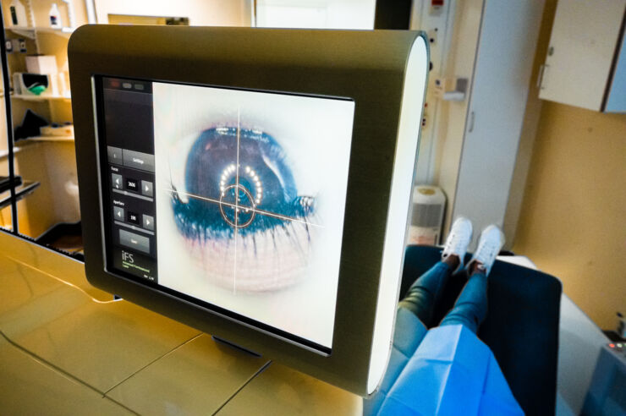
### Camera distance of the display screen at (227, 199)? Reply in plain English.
The camera is 0.572 metres from the display screen at (227, 199).

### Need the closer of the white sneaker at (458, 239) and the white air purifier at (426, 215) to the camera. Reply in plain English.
Closer: the white sneaker

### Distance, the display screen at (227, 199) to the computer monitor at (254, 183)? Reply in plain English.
Approximately 0.041 metres.

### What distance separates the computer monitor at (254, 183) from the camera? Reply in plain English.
Estimated at 0.553 metres.

